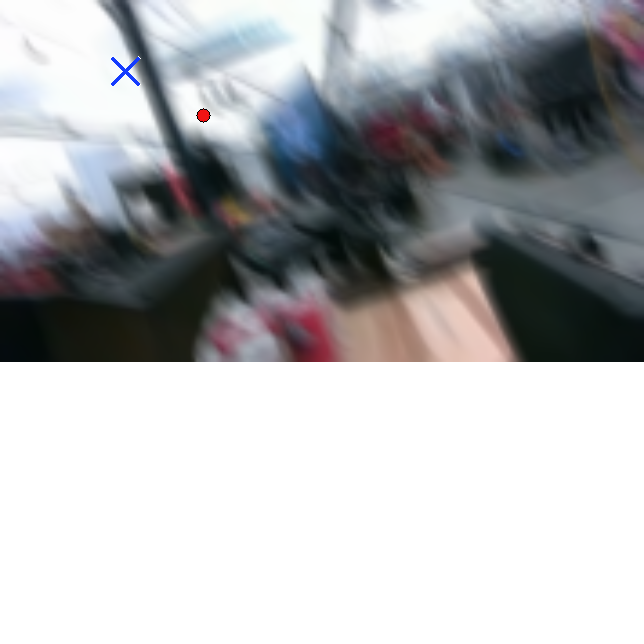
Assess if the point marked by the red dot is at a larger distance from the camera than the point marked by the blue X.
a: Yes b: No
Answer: a
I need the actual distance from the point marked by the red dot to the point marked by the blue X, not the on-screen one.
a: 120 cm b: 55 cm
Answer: a
